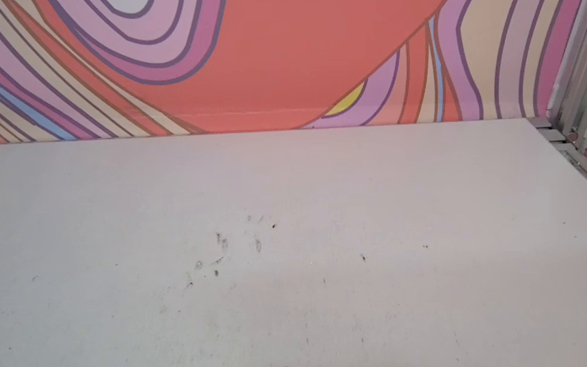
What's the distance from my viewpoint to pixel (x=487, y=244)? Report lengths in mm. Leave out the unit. 268
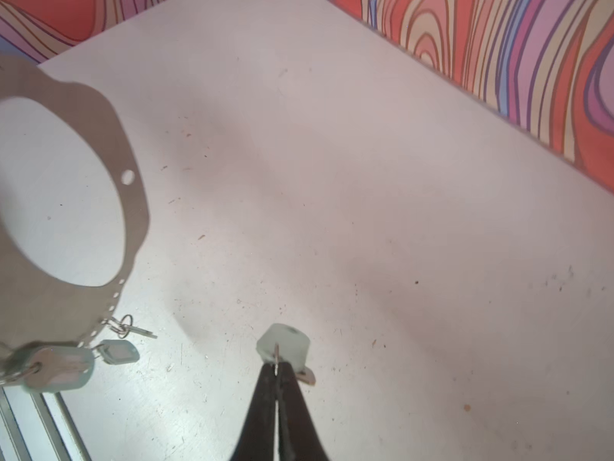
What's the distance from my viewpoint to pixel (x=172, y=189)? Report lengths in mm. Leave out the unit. 349
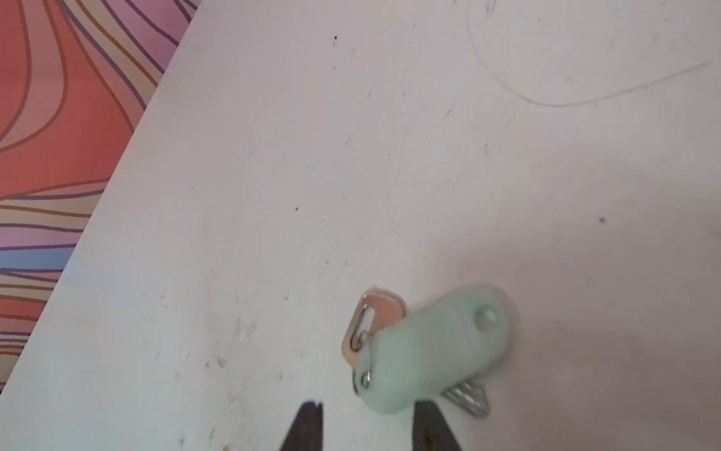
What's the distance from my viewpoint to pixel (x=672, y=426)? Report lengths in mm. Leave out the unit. 92
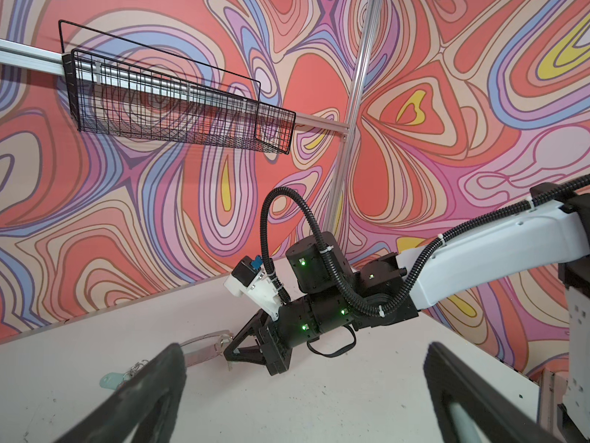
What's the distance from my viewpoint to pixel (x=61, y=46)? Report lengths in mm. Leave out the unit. 421
